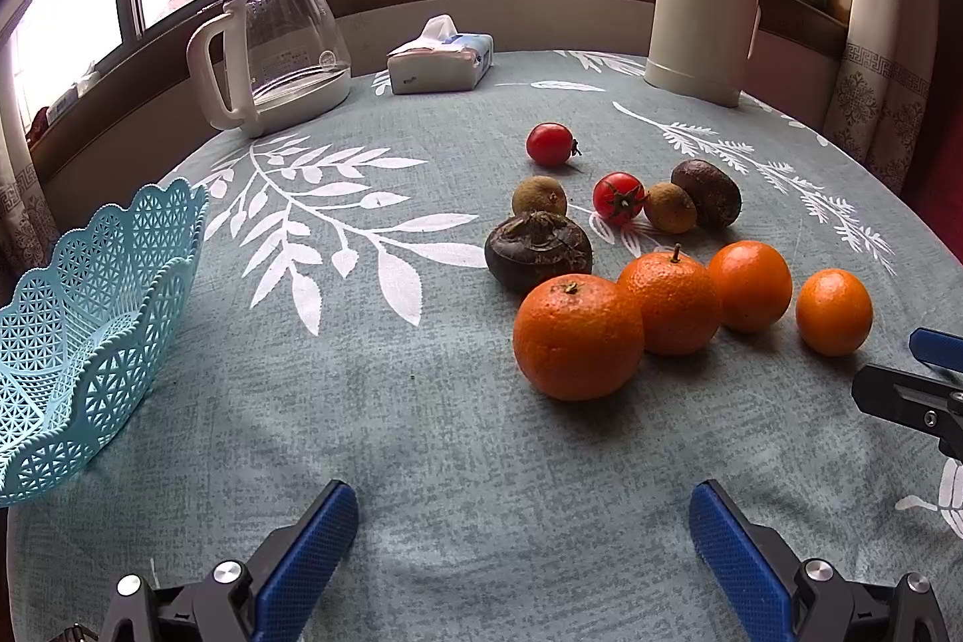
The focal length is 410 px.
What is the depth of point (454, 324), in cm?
15.3
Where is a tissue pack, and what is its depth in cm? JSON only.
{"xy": [445, 59], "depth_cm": 31.5}
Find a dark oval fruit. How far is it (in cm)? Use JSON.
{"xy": [533, 248], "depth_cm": 15.0}
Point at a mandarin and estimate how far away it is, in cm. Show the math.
Location: (578, 326)
Endpoints: (513, 336), (644, 336)
Span in the image = 644 − 513 = 131 px
Actual span ≈ 3.8 cm
Depth = focal length × actual span / span in the image = 410 × 3.8 / 131 = 11.9 cm
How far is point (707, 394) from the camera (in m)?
0.13
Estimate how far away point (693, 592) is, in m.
0.10
